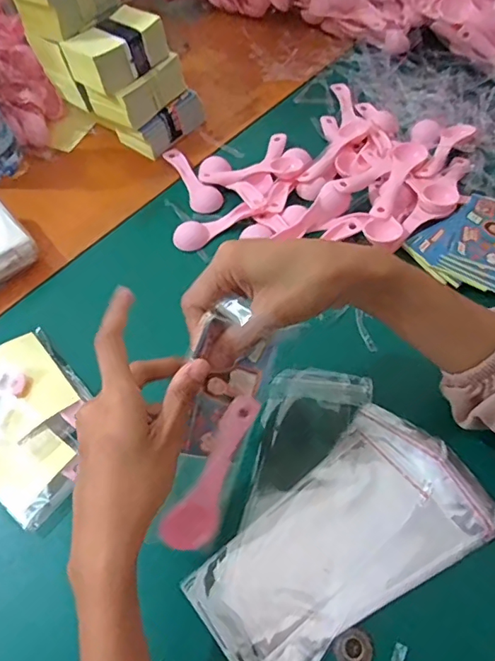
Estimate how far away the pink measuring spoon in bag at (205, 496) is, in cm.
32.8
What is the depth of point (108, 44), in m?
0.520
